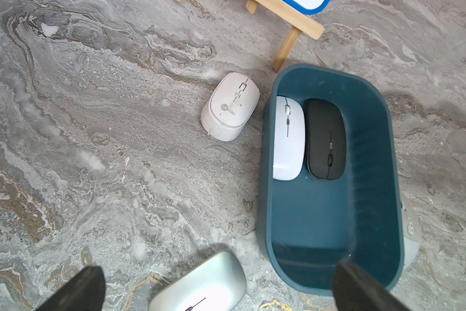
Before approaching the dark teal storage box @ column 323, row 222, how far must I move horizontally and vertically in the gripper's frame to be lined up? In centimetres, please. right 13.5 cm and down 15.5 cm
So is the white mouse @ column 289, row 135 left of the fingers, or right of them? right
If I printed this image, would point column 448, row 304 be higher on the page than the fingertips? no
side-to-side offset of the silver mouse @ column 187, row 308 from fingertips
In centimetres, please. left 3.4 cm
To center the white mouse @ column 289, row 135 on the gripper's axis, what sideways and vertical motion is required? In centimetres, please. right 8.8 cm and down 5.6 cm
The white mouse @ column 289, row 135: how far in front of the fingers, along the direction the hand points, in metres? 0.213 m
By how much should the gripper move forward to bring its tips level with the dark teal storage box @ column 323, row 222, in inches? 6.8 in
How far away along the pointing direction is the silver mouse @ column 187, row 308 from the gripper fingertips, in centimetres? 8.8 cm
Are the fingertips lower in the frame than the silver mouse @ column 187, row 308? no
